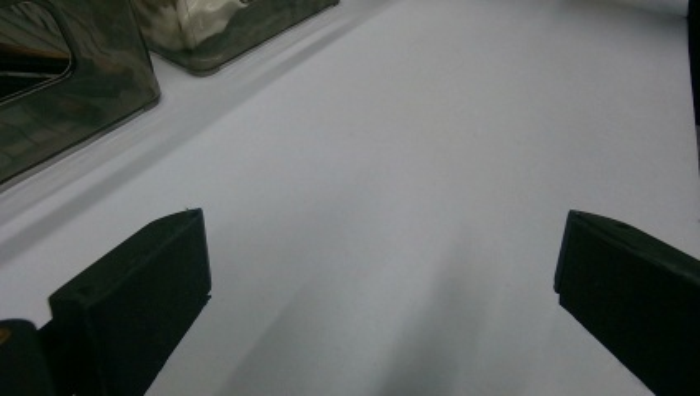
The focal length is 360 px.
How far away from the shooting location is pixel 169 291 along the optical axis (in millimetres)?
68

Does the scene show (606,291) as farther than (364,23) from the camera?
No

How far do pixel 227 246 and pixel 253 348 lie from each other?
0.042 m

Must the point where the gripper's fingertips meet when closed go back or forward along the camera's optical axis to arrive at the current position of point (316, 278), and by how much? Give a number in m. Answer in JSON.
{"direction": "forward", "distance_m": 0.025}

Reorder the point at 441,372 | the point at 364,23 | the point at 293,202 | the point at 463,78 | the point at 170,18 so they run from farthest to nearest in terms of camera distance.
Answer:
the point at 364,23 → the point at 463,78 → the point at 170,18 → the point at 293,202 → the point at 441,372

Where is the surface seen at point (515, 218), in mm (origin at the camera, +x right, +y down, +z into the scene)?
(78, 10, 169)

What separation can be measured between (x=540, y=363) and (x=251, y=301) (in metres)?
0.106

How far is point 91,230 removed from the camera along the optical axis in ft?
0.456

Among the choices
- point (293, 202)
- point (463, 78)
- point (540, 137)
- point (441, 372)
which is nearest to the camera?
point (441, 372)

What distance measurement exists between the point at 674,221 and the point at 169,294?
227mm

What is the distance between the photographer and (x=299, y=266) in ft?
0.460

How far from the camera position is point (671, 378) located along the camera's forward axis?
0.063m

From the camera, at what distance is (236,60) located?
22.0 centimetres

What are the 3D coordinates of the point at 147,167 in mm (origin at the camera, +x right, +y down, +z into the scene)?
(-91, -14, 161)

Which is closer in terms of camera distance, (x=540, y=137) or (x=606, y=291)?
(x=606, y=291)

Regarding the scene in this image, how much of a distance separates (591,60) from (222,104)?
10.91 inches

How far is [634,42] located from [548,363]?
316mm

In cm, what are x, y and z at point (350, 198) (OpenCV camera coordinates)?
(0.0, 0.0, 16.4)

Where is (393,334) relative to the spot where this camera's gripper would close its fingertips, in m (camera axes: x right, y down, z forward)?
(0.006, 0.041, 0.015)

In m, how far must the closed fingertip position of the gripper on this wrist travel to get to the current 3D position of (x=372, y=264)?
0.036

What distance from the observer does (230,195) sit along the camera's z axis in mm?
157

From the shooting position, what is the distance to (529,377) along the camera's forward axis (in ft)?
0.408

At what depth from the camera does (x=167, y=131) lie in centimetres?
17.6

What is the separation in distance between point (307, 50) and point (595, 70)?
0.705 ft

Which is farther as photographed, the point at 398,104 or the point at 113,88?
the point at 398,104

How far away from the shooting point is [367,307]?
0.133 metres

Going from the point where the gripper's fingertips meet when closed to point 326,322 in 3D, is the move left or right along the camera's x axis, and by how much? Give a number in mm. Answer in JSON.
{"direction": "left", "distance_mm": 18}
